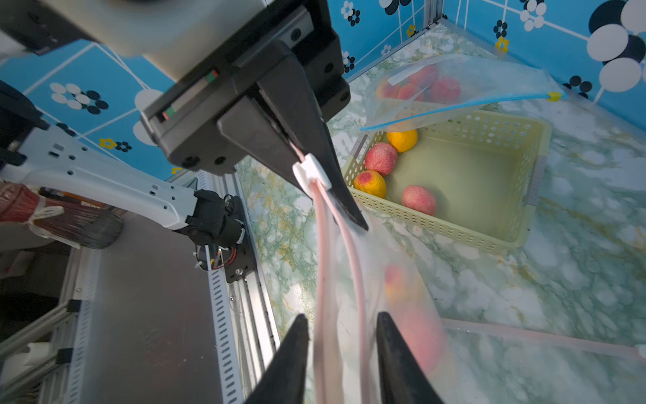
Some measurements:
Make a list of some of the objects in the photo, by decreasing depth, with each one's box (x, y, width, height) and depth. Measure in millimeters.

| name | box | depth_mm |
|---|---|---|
| yellow orange fruit | [387, 130, 31, 23] | 467 |
| red peach | [365, 143, 32, 32] | 455 |
| beige plastic basket | [343, 110, 208, 143] | 436 |
| yellow orange fruit | [354, 170, 32, 28] | 434 |
| red peach | [402, 185, 35, 30] | 391 |

